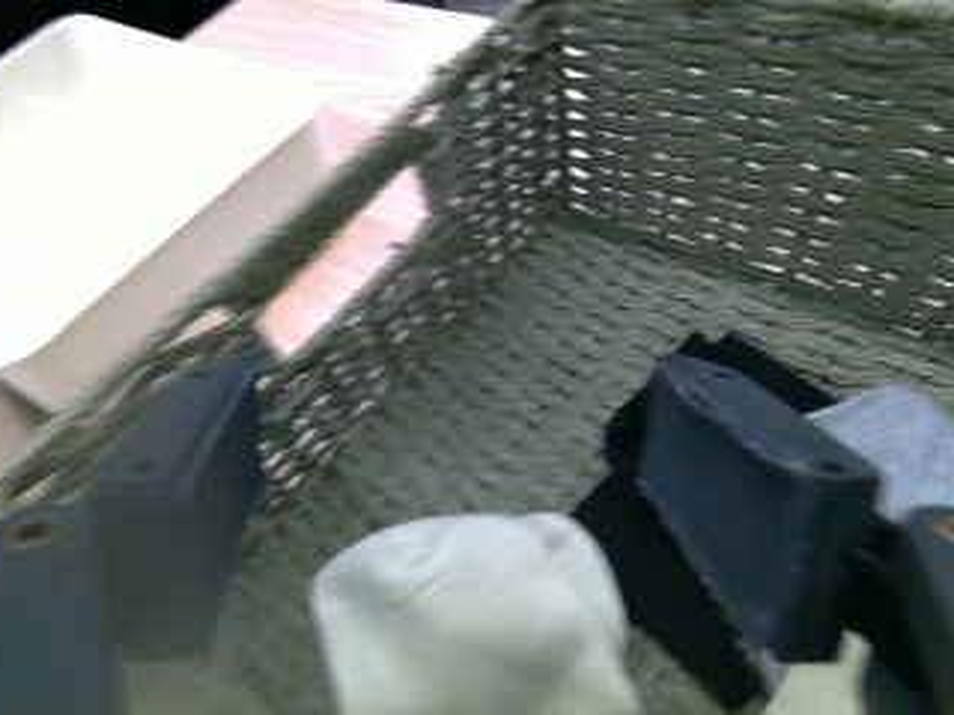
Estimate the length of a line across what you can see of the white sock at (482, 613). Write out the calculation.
True span ≈ 9.4 cm
Edges: (314, 613), (624, 613)
Span in the image = 624 − 314 = 310 px
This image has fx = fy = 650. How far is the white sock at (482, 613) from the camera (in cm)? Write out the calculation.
Depth = focal length × true span ÷ span in the image = 650 × 9.4 ÷ 310 = 19.7 cm
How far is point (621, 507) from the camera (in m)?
0.223
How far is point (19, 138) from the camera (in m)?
0.462
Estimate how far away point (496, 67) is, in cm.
23.6
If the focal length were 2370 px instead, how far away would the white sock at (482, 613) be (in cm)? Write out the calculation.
Depth = focal length × true span ÷ span in the image = 2370 × 9.4 ÷ 310 = 71.9 cm
